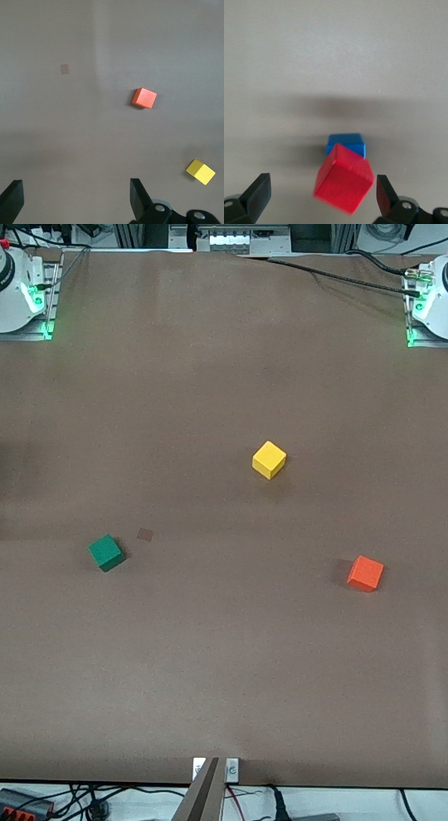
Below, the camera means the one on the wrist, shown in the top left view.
Give your best guess for how wide the orange-red cube at (143, 98) is. Round it. Write numbers in words.
seven centimetres

camera to the yellow cube at (199, 172) distance pls
Round it. Write numbers in words.
fifty-six centimetres

Find the real distance, not the image one, between the yellow cube at (199, 172) and the orange-red cube at (143, 98). Round it. Write numbers in words.
twenty-nine centimetres

